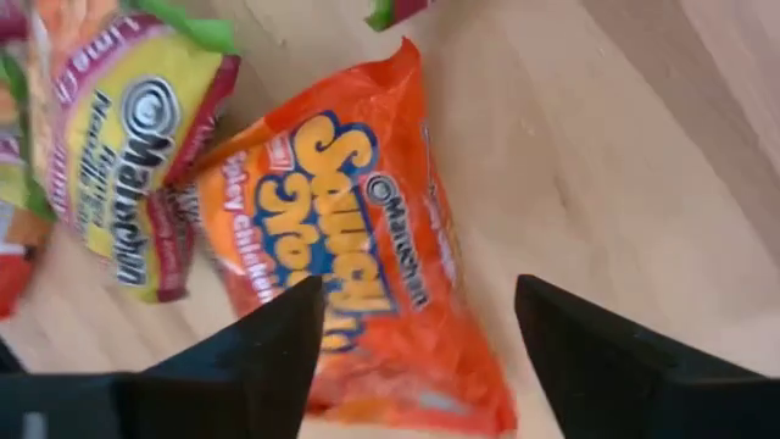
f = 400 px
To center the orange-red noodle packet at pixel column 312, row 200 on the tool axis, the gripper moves 36 mm to the left and 16 mm up.
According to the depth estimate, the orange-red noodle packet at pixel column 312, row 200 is 132 mm from the camera.
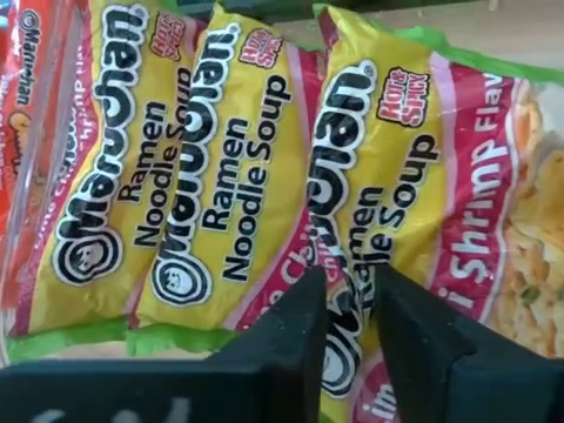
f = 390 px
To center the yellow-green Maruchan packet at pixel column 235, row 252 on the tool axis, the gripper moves 36 mm to the left and 5 mm up.
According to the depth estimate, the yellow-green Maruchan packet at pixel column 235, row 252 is 114 mm from the camera.
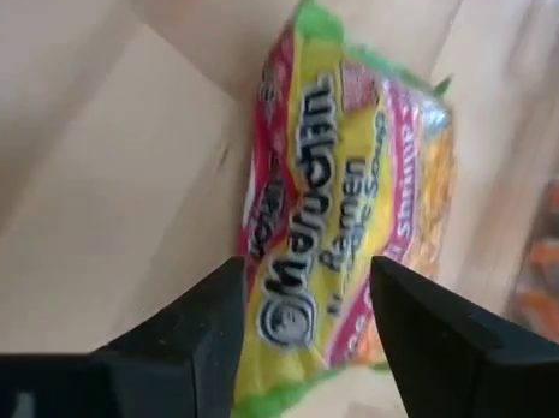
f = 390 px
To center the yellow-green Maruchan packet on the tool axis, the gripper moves 14 mm to the right and 20 mm up.
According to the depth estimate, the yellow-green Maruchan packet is 127 mm from the camera.
